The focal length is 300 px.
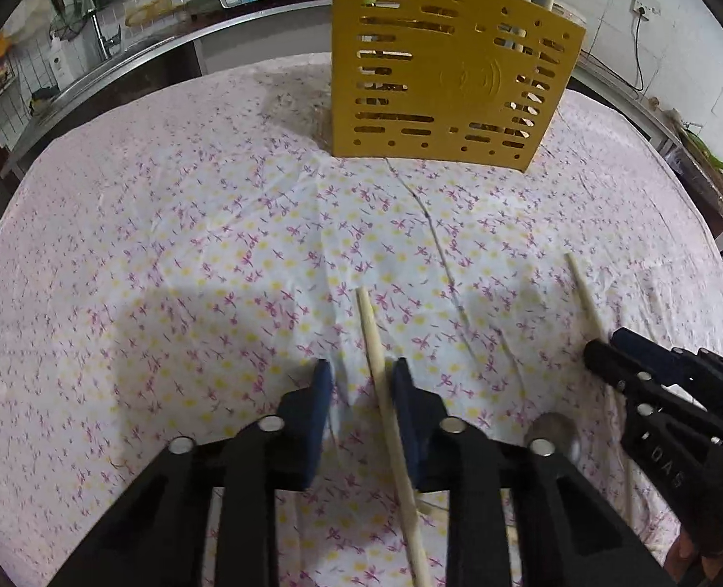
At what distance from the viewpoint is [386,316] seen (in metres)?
0.135

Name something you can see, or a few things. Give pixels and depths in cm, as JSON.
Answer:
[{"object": "pale wooden chopstick", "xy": [378, 365], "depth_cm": 12.5}, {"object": "round table", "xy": [167, 205], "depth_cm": 15.8}, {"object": "yellow slotted utensil holder", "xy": [449, 83], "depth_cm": 13.8}]

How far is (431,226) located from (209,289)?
4.77 inches

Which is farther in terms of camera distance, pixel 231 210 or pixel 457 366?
pixel 231 210

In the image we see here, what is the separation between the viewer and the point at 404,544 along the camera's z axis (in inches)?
3.58

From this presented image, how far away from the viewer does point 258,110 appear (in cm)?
20.6

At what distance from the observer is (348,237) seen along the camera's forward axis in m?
0.154

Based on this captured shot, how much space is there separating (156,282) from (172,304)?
0.019 metres

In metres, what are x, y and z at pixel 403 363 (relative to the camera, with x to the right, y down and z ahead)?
(0.016, 0.028, 0.116)

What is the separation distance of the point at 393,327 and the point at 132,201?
7.70 inches

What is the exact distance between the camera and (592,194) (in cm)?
19.6

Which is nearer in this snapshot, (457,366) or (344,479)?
(344,479)

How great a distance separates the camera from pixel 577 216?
17.9cm

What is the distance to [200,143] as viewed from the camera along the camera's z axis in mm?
186

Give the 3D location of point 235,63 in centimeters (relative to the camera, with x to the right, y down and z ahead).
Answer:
(-37.4, -68.5, 63.9)

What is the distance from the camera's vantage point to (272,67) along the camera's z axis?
0.253 m

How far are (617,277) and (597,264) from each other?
0.88 inches

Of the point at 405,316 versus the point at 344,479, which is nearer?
the point at 344,479
